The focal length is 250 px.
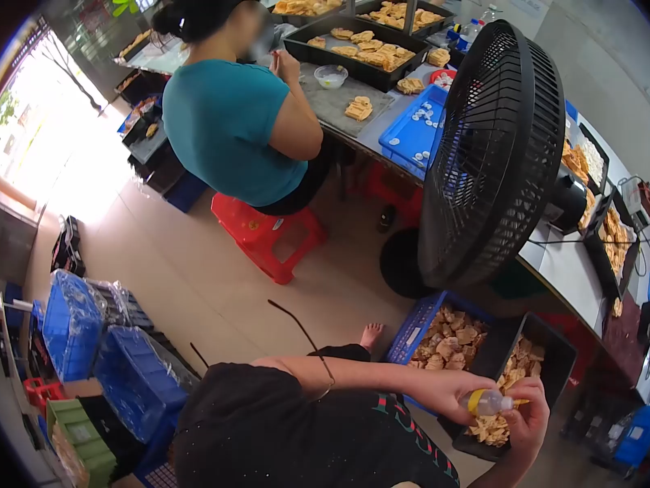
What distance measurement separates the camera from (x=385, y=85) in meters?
0.670

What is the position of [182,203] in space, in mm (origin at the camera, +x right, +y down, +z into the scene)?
(-870, -249, 1336)

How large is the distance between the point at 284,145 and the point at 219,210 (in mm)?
529

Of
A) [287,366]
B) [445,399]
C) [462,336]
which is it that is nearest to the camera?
[445,399]

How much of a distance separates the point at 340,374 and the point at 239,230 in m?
0.717

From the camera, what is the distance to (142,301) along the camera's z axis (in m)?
1.641

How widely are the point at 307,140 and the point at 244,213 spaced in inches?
17.65

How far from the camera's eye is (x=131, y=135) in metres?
1.126

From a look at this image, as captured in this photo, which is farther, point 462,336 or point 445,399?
point 462,336

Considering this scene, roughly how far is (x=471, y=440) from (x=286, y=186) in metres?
1.078

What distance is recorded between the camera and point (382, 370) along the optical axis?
289 mm

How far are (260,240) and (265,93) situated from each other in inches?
23.39

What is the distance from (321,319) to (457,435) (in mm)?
854

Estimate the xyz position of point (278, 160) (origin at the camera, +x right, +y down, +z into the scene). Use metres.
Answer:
(-0.114, -0.204, 0.583)

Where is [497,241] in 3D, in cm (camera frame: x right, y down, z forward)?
(15.2, -0.3, 18.3)

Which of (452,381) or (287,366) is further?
(287,366)

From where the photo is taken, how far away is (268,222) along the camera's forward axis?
90.1 cm

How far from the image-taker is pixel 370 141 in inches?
26.02

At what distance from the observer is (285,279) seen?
1256mm

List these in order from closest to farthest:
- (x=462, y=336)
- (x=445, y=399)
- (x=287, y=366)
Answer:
(x=445, y=399) < (x=287, y=366) < (x=462, y=336)

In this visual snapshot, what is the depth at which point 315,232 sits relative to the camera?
1189 millimetres

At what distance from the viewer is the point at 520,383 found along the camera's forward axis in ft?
0.652
